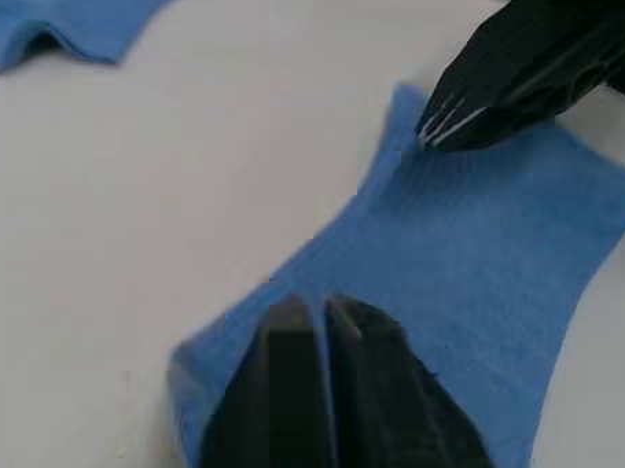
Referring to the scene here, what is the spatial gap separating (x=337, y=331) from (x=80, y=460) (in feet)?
0.222

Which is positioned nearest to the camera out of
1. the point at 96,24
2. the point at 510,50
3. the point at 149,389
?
the point at 149,389

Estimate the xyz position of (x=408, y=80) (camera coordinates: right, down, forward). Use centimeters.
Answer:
(3.9, -6.3, 23.1)

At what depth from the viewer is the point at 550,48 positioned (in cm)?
15.8

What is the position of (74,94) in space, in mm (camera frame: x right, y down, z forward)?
(-93, -55, 208)

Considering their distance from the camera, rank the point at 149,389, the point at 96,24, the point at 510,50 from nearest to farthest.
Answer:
the point at 149,389, the point at 510,50, the point at 96,24

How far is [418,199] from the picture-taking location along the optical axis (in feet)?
0.567

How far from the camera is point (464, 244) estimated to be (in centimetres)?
16.3

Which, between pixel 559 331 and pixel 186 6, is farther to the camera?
pixel 186 6

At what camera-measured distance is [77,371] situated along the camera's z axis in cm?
12.4

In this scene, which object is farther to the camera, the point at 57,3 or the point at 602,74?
the point at 57,3

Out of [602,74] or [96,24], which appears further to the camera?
[96,24]

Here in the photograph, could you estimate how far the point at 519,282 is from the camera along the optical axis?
158 mm

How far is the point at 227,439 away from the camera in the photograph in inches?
2.59

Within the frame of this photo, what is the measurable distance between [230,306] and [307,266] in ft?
0.082

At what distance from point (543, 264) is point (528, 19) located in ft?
0.232

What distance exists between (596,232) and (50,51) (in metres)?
0.223

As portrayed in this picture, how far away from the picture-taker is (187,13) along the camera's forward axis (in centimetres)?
26.5

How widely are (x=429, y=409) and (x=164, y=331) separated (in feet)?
0.279

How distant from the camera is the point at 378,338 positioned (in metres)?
0.079

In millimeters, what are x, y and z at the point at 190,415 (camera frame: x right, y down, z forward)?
(-28, 41, 118)

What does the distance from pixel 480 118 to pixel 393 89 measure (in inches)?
2.91

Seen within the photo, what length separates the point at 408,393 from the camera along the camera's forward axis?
2.70 inches
